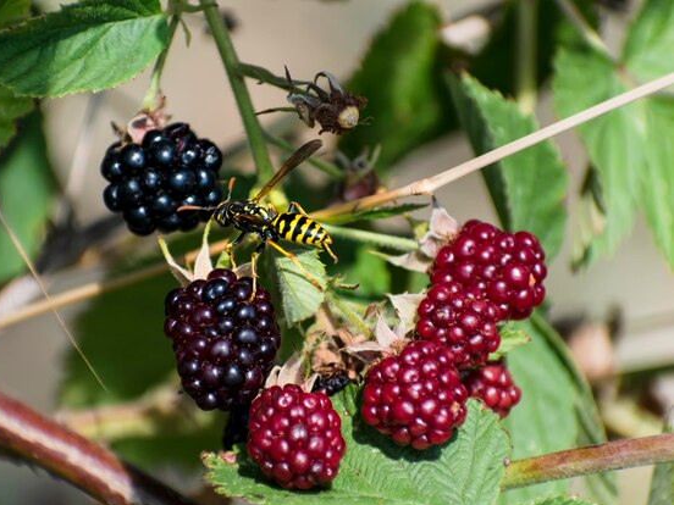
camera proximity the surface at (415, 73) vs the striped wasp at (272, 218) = striped wasp at (272, 218)
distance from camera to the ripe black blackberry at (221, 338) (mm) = 201
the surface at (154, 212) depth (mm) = 220
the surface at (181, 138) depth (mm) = 223
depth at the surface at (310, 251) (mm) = 211
